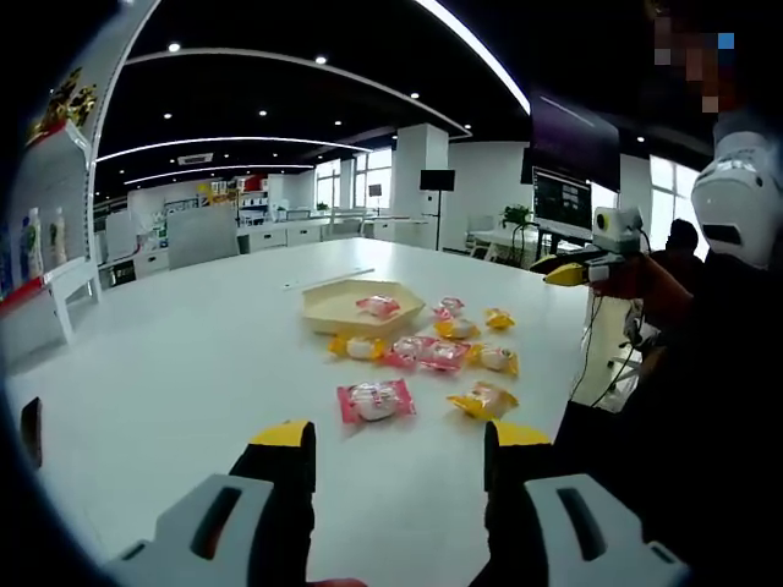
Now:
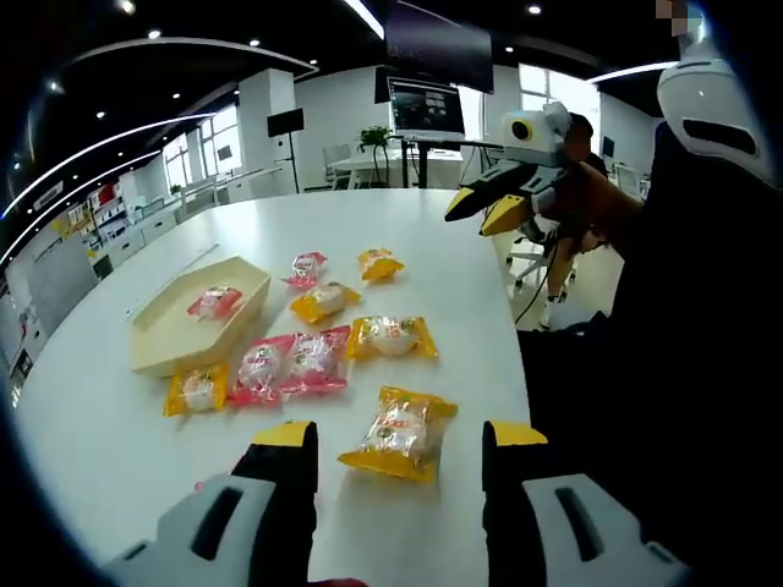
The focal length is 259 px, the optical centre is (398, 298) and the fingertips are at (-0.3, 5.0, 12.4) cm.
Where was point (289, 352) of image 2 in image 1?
[430, 346]
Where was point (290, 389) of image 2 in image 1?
[426, 363]
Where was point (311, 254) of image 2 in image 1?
[454, 299]
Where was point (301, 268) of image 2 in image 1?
[445, 305]
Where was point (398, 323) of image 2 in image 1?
[500, 350]
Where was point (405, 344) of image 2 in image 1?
[501, 362]
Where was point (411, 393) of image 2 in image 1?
[495, 386]
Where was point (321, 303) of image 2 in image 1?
[456, 328]
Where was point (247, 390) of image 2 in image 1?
[395, 356]
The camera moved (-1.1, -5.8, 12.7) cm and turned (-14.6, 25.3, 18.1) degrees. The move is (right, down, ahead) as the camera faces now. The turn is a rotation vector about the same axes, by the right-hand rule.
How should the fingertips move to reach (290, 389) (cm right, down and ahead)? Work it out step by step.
Same point in image 1: (426, 363)
Lens distortion: too large to triangulate
Depth ≈ 16.6 cm
Right of the camera ≈ -7.8 cm
Down from the camera ≈ 6.5 cm
Offset = (right, down, depth) - fingertips = (-7.8, 6.5, 16.6) - (-0.3, 5.0, 12.4) = (-7.5, 1.5, 4.2) cm
Between the fingers? no
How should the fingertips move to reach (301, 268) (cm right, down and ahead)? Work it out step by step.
Same point in image 1: (445, 305)
Lens distortion: too large to triangulate
Depth ≈ 29.8 cm
Right of the camera ≈ -11.9 cm
Down from the camera ≈ -3.7 cm
Offset = (right, down, depth) - fingertips = (-11.9, -3.7, 29.8) - (-0.3, 5.0, 12.4) = (-11.6, -8.7, 17.4) cm
Between the fingers? no
